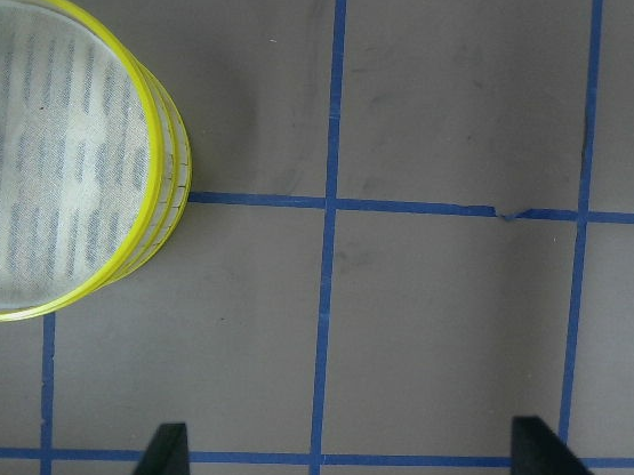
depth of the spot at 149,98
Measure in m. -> About 0.339 m
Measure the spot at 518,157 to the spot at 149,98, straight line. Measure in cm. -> About 33.0 cm
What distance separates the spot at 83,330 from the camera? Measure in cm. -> About 47.0 cm
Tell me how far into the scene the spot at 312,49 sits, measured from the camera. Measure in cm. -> About 46.6 cm
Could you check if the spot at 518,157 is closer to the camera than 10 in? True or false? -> False
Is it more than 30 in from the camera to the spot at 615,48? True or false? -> False
